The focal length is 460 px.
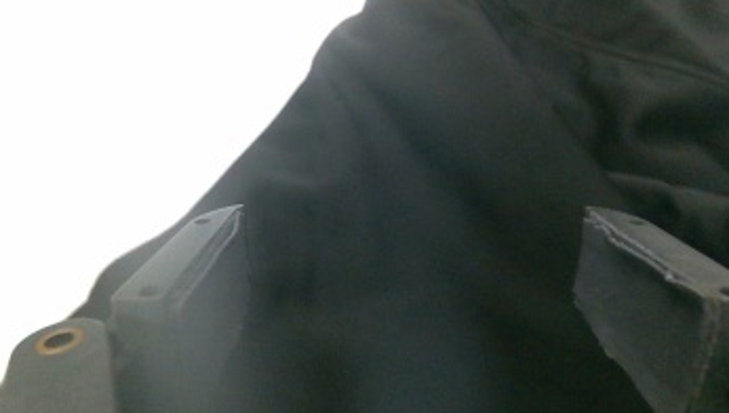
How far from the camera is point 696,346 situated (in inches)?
2.54

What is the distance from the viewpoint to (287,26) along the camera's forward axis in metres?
0.21

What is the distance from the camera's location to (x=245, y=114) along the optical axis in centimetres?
18.5

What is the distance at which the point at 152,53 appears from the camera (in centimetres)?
20.5

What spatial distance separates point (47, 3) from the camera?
0.23 metres

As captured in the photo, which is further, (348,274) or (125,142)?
(125,142)

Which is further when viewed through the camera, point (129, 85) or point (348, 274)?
point (129, 85)

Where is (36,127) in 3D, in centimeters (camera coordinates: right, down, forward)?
(-13.2, -3.2, 18.5)

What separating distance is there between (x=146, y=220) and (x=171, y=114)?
0.159 ft

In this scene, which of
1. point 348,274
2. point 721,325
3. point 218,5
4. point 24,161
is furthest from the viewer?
point 218,5

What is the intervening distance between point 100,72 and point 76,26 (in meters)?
0.04

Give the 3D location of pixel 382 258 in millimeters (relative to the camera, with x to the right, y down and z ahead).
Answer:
(5, 15, 131)

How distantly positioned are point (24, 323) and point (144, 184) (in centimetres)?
5.7

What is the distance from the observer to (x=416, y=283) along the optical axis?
4.94 inches

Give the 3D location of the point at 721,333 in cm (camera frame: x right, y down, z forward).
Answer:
(4.9, 1.8, 6.2)

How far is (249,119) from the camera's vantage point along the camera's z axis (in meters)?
0.18

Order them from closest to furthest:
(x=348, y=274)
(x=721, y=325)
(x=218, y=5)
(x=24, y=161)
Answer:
(x=721, y=325) < (x=348, y=274) < (x=24, y=161) < (x=218, y=5)

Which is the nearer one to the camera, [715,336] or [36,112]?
[715,336]

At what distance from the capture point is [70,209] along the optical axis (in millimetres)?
165

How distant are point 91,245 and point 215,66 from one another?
0.296 feet

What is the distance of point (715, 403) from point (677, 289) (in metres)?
0.02

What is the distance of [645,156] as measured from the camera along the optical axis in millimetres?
140
